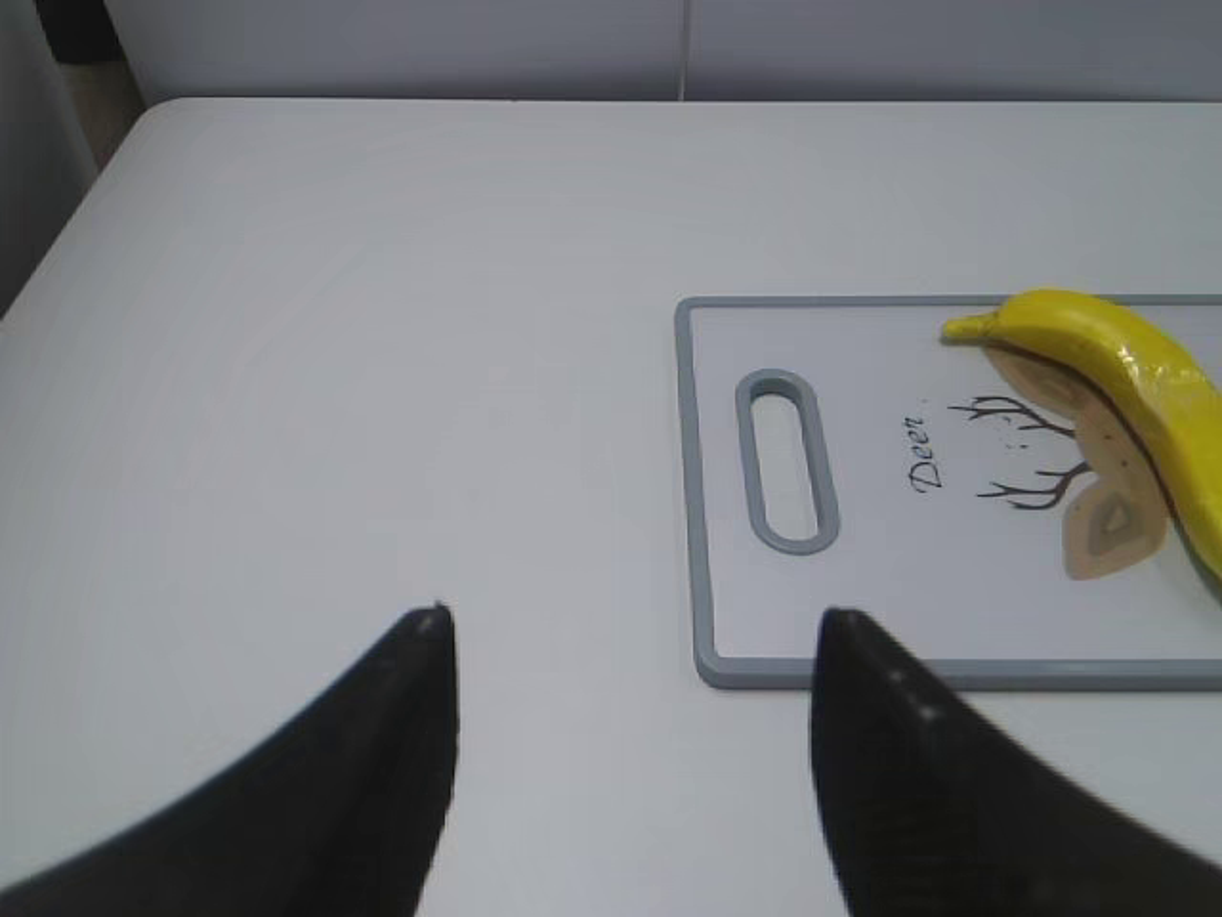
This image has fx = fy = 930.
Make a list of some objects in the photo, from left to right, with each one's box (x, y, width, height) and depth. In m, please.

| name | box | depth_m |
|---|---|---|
| white cutting board | [676, 298, 546, 392] | 0.394 |
| yellow banana | [941, 290, 281, 289] | 0.421 |

